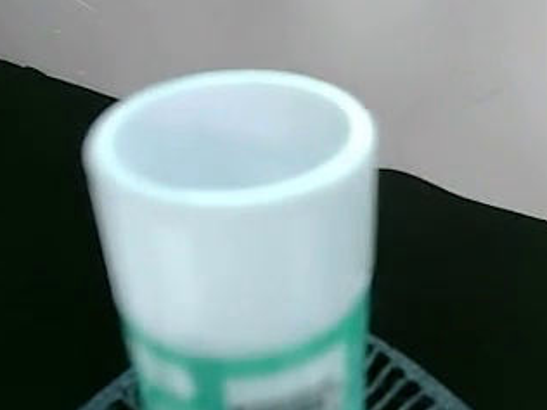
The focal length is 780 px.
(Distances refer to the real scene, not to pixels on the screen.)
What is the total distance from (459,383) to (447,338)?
2.4 cm

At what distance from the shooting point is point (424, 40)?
0.39 meters

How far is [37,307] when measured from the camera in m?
0.44

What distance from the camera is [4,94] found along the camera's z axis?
58.9 cm

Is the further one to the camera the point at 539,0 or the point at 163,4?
the point at 163,4

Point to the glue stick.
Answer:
[246, 358]

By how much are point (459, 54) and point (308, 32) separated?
0.09 meters

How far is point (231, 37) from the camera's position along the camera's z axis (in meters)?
0.47

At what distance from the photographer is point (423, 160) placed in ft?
1.45

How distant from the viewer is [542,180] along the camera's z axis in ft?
1.34

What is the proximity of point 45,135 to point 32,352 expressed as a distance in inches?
6.97

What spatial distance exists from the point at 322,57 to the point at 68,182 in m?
0.19

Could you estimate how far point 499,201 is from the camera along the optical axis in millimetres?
433

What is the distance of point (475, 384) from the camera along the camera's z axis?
1.154 feet

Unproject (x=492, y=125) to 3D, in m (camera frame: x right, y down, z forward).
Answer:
(0.113, -0.041, 0.402)

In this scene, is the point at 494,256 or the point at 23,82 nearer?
the point at 494,256

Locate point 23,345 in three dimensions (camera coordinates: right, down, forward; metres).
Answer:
(-0.134, 0.075, 0.427)

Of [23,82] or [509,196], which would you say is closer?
[509,196]
